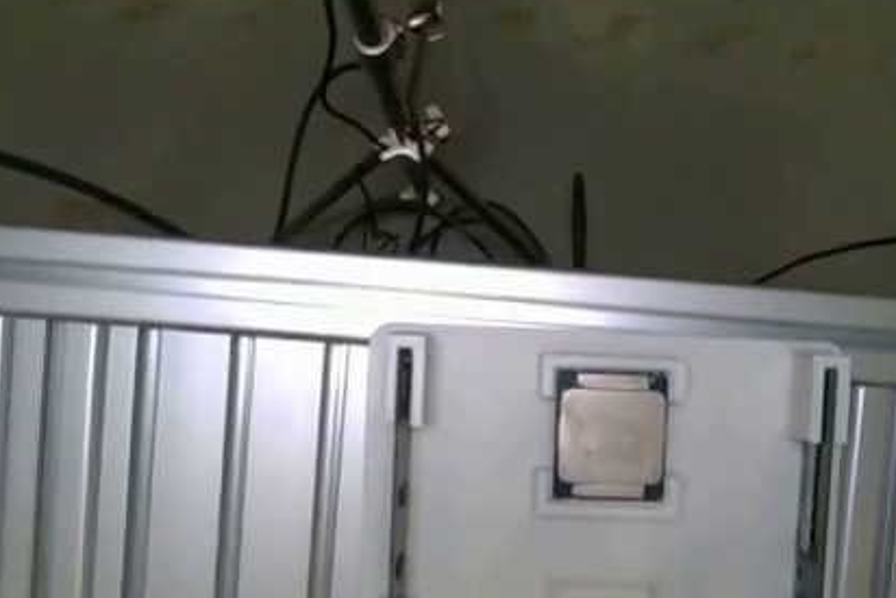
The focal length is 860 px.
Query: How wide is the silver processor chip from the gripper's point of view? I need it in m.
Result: Roughly 0.042 m.
